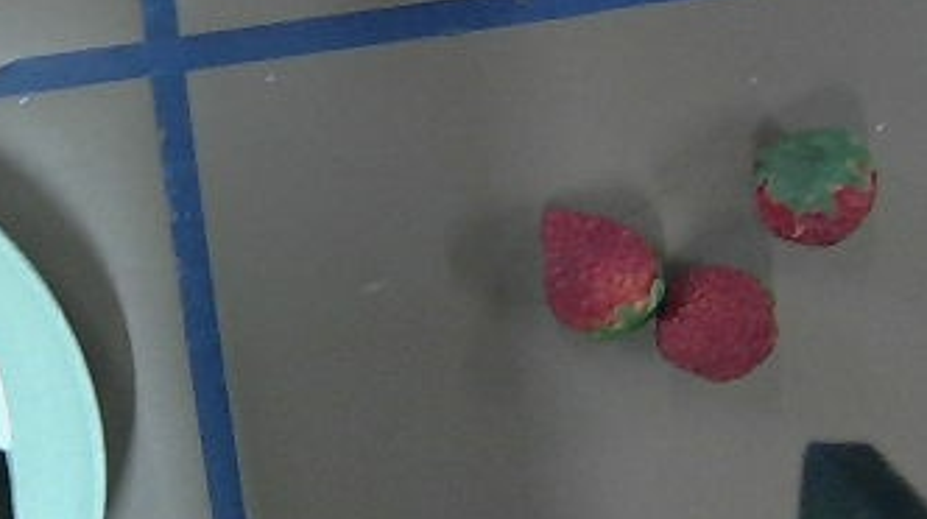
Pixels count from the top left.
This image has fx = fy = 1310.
how far away is the strawberry at (601, 266) from the camera in this shot
a) 1.917 m
b) 1.076 m
c) 0.339 m
d) 0.604 m
c) 0.339 m
To center the gripper on the strawberry at (601, 266), go left or right?
a) right
b) left
a) right
